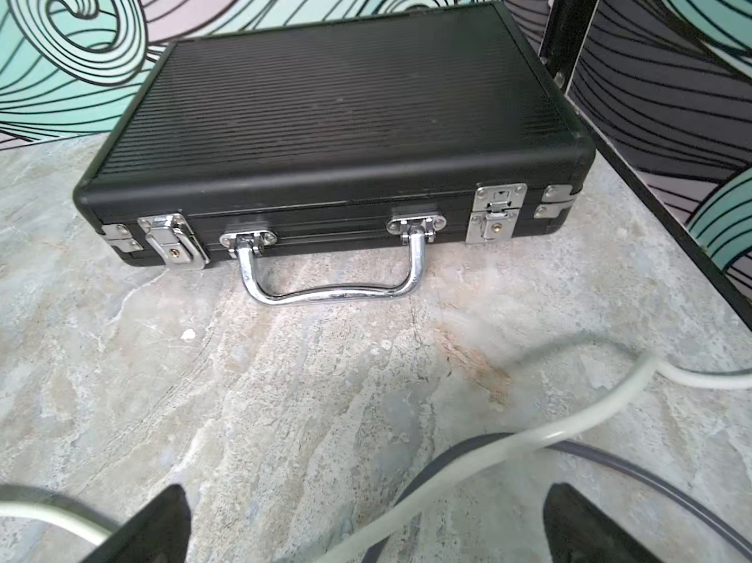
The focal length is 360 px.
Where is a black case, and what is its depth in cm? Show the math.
Location: (309, 132)
Edge pixels: (91, 163), (574, 112)
Apparent span = √((574 − 91)² + (163 − 112)²) = 486 px
Actual span ≈ 29.5 cm
Distance from the camera = focal length × actual span ÷ apparent span = 360 × 29.5 ÷ 486 = 21.9 cm
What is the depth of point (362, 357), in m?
0.208
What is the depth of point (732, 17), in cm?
23.2
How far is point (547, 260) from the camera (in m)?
0.239
